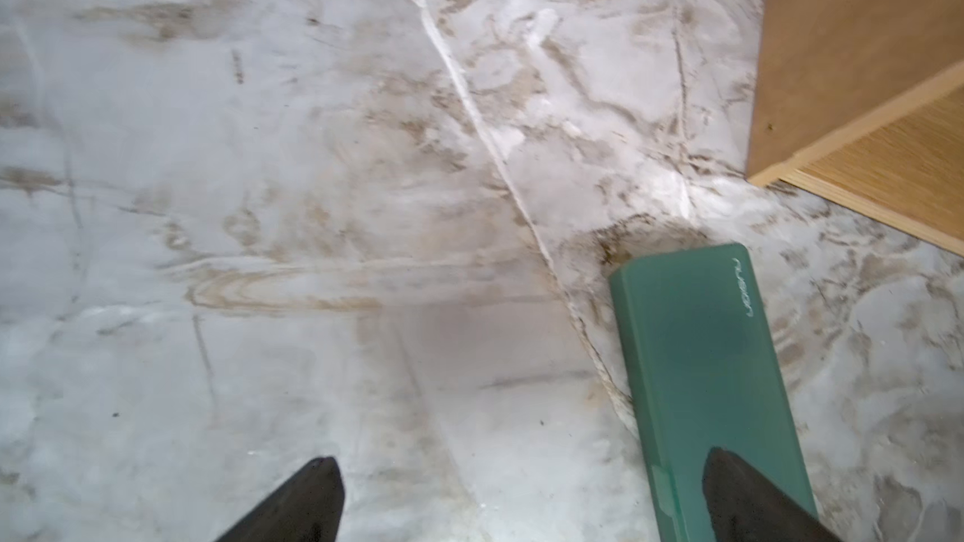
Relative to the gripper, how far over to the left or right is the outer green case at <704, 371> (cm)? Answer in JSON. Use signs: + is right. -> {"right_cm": 8.3}
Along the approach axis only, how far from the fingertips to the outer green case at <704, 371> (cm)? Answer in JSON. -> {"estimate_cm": 7.1}
